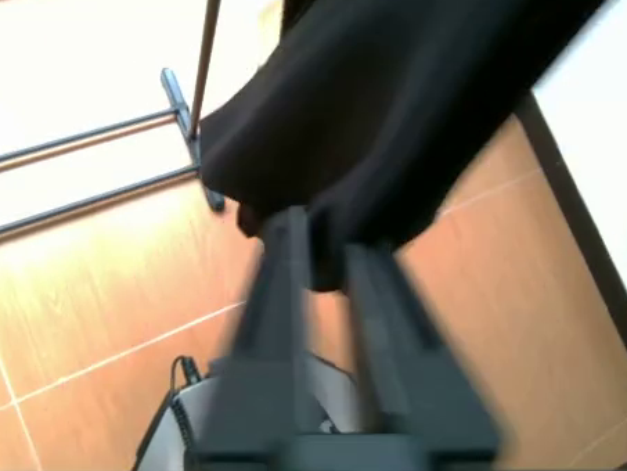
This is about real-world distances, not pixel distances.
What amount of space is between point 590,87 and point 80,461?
1.620 metres

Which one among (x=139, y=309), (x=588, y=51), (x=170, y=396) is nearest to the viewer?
(x=170, y=396)

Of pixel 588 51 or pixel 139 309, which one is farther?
pixel 588 51

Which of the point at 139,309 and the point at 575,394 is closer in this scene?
the point at 139,309

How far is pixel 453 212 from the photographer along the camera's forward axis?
1360 mm

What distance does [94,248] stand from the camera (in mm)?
1026

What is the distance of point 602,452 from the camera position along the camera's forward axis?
1.352 meters

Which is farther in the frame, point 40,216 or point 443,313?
point 443,313

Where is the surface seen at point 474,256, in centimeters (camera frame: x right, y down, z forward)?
(46.7, 6.3, 134.5)

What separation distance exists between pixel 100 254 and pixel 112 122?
1.085 ft

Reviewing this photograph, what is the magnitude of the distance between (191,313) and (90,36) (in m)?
0.752

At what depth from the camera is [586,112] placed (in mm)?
1352

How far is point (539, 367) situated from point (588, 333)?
22.6 cm

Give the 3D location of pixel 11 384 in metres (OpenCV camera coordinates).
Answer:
(-0.655, 0.323, 0.925)

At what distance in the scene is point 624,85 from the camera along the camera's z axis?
1233 mm

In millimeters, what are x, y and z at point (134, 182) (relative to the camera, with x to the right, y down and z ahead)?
(-440, -131, 1080)

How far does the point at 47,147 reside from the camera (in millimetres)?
1028

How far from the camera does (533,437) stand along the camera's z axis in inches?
50.61

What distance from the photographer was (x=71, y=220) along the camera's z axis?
102.1cm

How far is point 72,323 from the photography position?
984 mm

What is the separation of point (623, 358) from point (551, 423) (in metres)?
0.355

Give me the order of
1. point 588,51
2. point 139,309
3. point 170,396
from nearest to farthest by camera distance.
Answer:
point 170,396 < point 139,309 < point 588,51

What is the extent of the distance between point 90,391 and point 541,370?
1.222m
